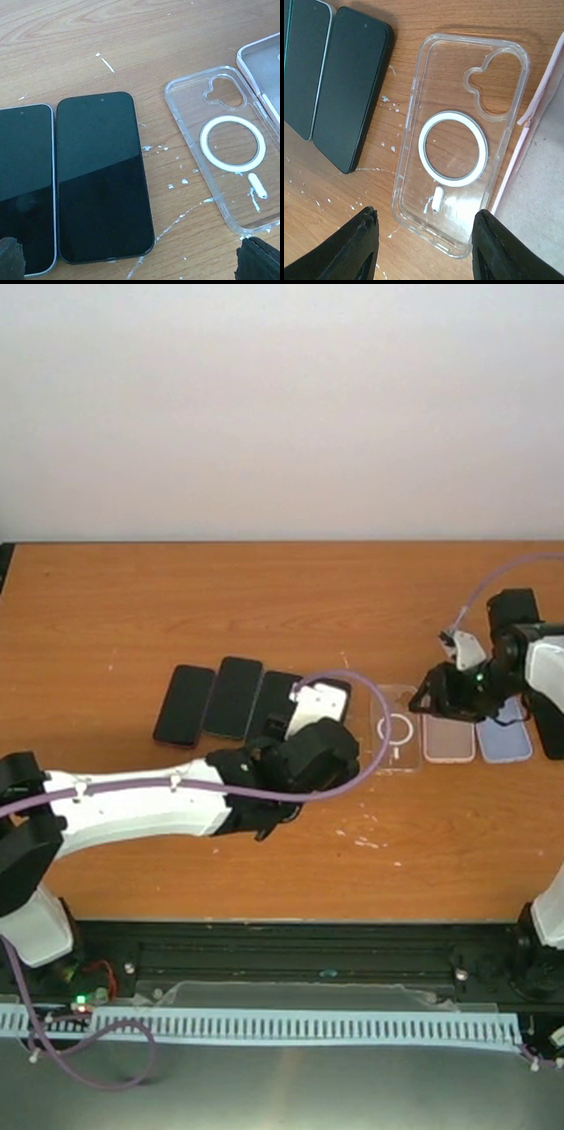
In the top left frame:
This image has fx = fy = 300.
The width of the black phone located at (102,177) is 7.0cm.
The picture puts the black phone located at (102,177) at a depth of 23.7cm.
